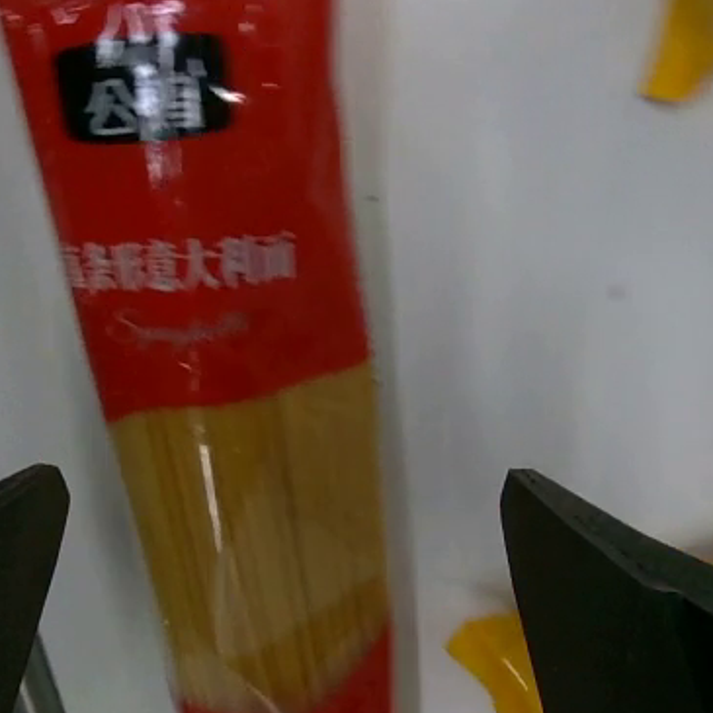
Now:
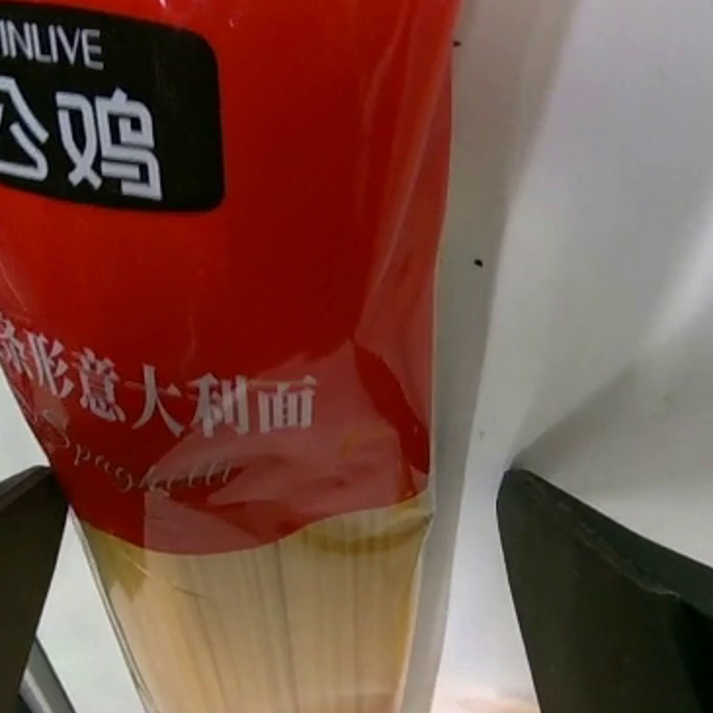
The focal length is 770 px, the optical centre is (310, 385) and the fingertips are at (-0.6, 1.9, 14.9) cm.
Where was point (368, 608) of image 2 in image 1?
[347, 467]
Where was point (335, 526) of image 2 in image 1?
[314, 379]
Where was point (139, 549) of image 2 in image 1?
[185, 411]
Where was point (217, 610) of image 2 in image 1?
[236, 471]
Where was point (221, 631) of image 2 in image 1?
[239, 500]
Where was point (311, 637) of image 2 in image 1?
[310, 505]
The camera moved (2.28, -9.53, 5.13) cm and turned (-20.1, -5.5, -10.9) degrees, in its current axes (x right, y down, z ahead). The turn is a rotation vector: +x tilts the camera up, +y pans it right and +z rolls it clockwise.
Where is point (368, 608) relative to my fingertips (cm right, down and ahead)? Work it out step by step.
In image 1: (347, 467)
Lens distortion: small
With the camera's turn undone = (347, 467) rotated by (20.1, 5.5, 10.9) degrees = (433, 207)
Disparity in y = 207 - 608 = -401 px
Pixels from centre = 207 - 385 = -178 px
Depth = (focal length × move down - pixels from centre × move ahead) / disparity = (770 × (-9.53) - (-178) × 5.13) / (-401) = (-7338.1 - (-913.14)) / (-401) = -6424.96 / (-401) = 16.0 cm
Right of the camera = (x - centre x) × depth / focal length = (368 - 310) × 16.0 / 770 = 1.2 cm
Down from the camera = (y - centre y) × depth / focal length = (608 - 385) × 16.0 / 770 = 4.6 cm
Offset = (right, down, depth) - fingertips = (1.2, 4.6, 16.0) - (-0.6, 1.9, 14.9) = (1.8, 2.7, 1.1) cm
Would closing now pinch that exact spot? no
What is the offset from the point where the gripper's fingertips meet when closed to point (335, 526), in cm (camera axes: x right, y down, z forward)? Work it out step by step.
In image 1: (314, 379)
Lens distortion: small
With the camera's turn undone = (314, 379) rotated by (20.1, 5.5, 10.9) degrees = (420, 106)
Disparity in y = 106 - 526 = -420 px
Pixels from centre = 106 - 385 = -279 px
Depth = (focal length × move down - pixels from centre × move ahead) / disparity = (770 × (-9.53) - (-279) × 5.13) / (-420) = (-7338.1 - (-1431.27)) / (-420) = -5906.83 / (-420) = 14.1 cm
Right of the camera = (x - centre x) × depth / focal length = (335 - 310) × 14.1 / 770 = 0.5 cm
Down from the camera = (y - centre y) × depth / focal length = (526 - 385) × 14.1 / 770 = 2.6 cm
Offset = (right, down, depth) - fingertips = (0.5, 2.6, 14.1) - (-0.6, 1.9, 14.9) = (1.1, 0.7, -0.8) cm
Would closing now pinch that exact spot? yes
